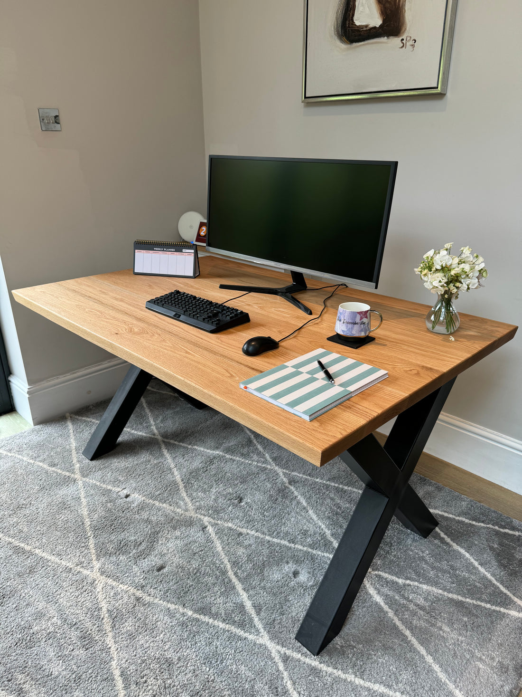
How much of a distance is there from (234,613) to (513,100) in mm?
1746

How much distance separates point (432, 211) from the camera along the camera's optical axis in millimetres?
1820

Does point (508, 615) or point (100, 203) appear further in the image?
point (100, 203)

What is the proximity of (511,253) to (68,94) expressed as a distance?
6.05 ft

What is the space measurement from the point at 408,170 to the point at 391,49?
0.41 m

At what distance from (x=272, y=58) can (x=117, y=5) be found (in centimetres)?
69

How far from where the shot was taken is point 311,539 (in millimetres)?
1593

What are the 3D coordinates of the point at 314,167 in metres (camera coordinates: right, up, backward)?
(0.17, 0.57, -1.55)

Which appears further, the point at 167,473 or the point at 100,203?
the point at 100,203

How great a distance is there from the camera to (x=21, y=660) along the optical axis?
1.23m

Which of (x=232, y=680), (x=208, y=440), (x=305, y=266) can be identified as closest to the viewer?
(x=232, y=680)

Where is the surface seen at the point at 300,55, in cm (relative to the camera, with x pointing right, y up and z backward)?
(16, 121, -202)

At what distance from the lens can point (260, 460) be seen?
1982 mm

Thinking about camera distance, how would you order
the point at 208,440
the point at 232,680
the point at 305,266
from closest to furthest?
the point at 232,680
the point at 305,266
the point at 208,440

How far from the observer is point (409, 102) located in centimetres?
176

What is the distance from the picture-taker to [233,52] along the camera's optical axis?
2.27 m

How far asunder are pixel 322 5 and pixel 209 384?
1.62 meters

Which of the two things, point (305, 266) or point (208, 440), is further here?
point (208, 440)

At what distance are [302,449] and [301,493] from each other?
96 centimetres

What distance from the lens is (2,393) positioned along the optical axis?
2324 mm

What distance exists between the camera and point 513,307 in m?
1.70

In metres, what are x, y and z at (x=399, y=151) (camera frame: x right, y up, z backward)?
(0.52, 0.74, -1.83)

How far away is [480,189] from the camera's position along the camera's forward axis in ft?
5.49
